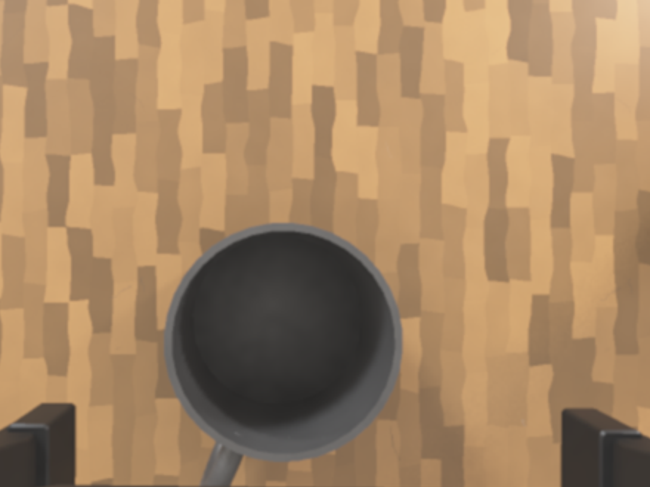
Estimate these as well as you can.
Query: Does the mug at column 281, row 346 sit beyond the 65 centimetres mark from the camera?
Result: No.
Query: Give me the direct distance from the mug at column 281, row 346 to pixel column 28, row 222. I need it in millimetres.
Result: 142 millimetres.
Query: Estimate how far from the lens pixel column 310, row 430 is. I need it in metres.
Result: 0.290 metres.
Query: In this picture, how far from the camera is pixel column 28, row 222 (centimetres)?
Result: 33.9 centimetres.
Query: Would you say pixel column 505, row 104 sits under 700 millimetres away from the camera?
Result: Yes.
